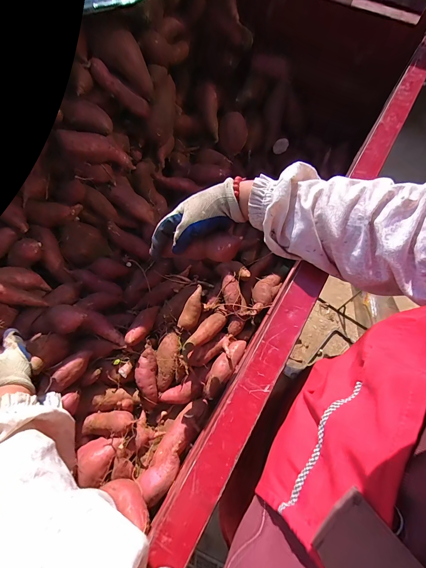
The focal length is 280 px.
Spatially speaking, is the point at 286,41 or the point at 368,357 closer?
the point at 368,357

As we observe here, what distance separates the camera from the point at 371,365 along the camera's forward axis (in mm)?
194

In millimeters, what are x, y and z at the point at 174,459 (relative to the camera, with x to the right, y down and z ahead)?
(-70, 317, 501)

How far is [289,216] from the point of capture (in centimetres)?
33.8

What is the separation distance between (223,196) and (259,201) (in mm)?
50

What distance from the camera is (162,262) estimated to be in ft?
2.199

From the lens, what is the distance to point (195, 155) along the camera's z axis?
797mm

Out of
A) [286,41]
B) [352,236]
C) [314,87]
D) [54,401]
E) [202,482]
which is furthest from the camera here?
[314,87]

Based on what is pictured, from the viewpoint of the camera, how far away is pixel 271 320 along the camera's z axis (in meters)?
0.333

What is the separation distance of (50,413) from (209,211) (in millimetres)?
310

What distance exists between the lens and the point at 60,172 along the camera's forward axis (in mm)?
644

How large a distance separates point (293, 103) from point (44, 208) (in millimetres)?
745

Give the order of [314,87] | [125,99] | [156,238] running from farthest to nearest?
[314,87] > [125,99] > [156,238]

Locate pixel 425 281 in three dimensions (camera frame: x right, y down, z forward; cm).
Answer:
(21.3, -0.2, 27.6)

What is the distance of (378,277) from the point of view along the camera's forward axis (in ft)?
1.019

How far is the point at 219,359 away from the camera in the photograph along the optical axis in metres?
0.597

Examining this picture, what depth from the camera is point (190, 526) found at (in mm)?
257

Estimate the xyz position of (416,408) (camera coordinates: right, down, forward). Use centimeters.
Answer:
(10.9, 6.6, 14.8)

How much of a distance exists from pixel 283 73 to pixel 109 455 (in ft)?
3.338

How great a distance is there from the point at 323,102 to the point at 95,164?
775mm

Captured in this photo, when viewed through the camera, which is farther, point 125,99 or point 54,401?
point 125,99

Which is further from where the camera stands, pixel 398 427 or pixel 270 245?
pixel 270 245

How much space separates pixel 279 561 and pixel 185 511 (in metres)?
0.128
